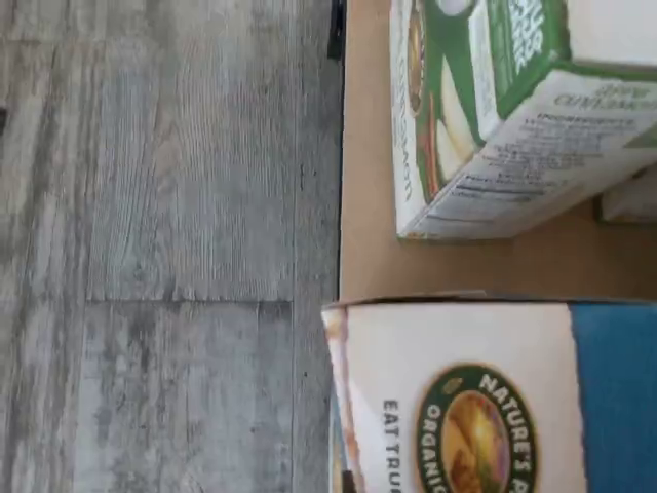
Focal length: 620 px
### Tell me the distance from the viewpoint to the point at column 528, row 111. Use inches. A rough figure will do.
About 6 in.

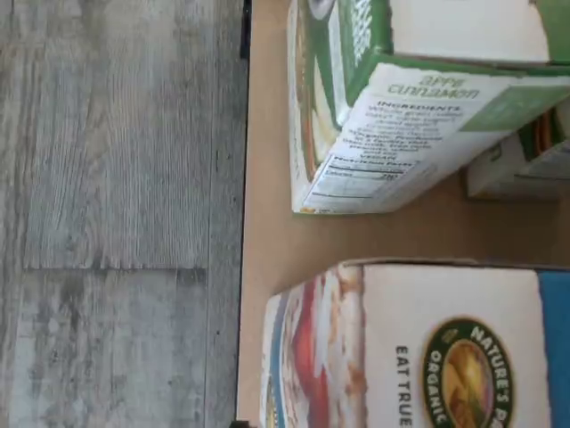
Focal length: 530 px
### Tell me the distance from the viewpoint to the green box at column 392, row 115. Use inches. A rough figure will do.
About 7 in.

